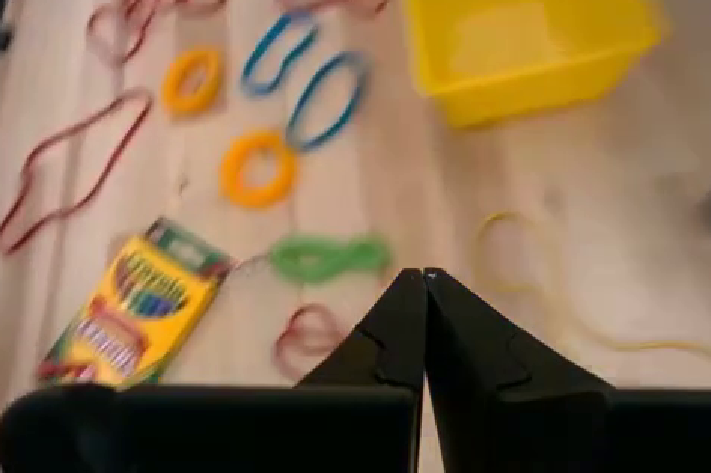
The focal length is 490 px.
What's the planar correction from the current tool axis to the crayon box at pixel column 140, row 305? 148 mm left; 99 mm down
I need the approach-axis distance from the fingertips to the crayon box at pixel column 140, row 305. 150 mm
